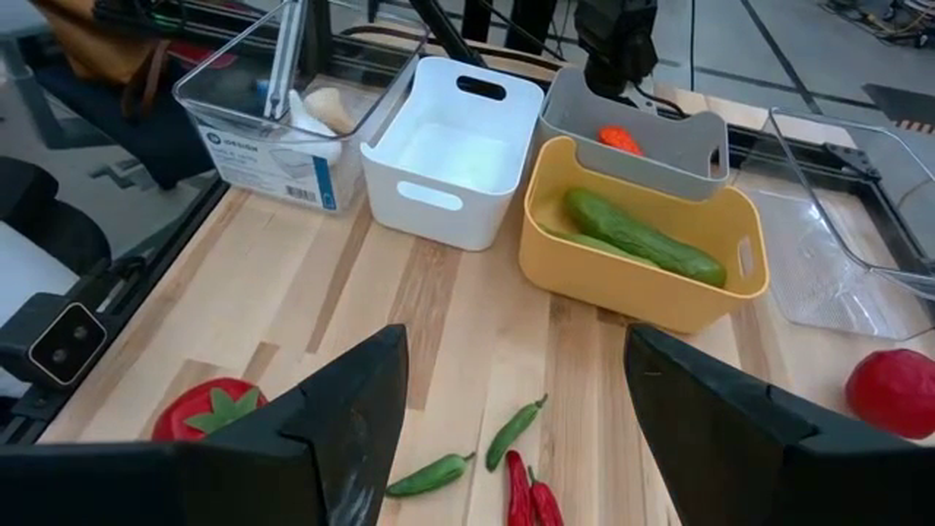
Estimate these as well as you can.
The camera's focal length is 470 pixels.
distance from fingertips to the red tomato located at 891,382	41.3 cm
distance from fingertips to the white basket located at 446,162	44.4 cm
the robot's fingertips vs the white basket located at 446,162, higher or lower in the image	lower
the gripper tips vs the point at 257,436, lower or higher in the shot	higher
